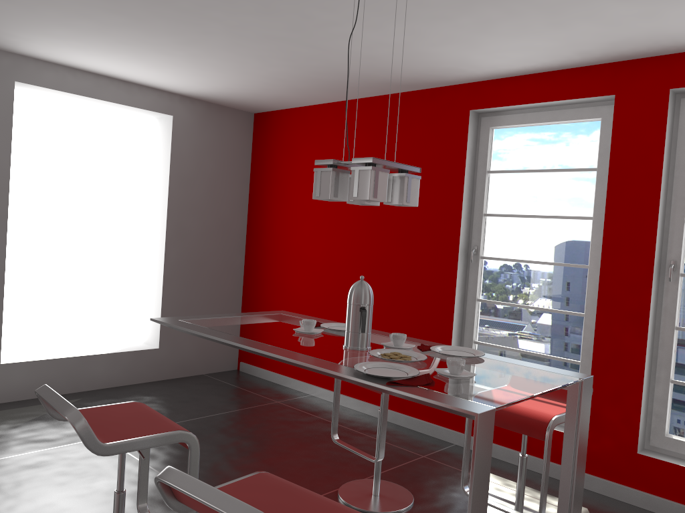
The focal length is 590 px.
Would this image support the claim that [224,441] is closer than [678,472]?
No

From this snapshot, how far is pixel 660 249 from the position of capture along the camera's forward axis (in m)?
3.47

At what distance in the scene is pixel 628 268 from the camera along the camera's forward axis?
3.50m

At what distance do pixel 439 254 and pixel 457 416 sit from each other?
118 cm

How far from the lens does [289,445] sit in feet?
13.1

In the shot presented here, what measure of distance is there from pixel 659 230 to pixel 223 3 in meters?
2.74

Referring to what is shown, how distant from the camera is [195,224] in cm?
556

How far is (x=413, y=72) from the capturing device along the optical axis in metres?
4.10

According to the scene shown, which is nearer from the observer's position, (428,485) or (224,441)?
(428,485)

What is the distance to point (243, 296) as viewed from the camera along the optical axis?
6.00 metres

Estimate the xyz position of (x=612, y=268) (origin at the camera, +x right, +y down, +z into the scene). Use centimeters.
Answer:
(162, 7, 356)

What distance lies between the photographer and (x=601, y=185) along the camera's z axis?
3.72 metres

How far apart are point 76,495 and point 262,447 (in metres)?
1.21

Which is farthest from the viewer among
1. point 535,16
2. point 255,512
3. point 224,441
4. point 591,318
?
point 224,441

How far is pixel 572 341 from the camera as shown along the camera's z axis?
151 inches

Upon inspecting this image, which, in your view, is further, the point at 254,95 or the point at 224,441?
the point at 254,95

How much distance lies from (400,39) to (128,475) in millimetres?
2941

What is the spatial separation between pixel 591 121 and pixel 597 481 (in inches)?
87.8

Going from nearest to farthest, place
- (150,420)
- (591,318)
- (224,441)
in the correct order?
(150,420) < (591,318) < (224,441)

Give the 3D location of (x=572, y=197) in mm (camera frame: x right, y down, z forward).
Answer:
(1495, -385, 3859)

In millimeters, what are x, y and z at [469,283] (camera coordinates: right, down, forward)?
(933, 198, 4345)

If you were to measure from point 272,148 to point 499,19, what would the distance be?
3.10 metres

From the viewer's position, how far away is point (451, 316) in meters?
4.32
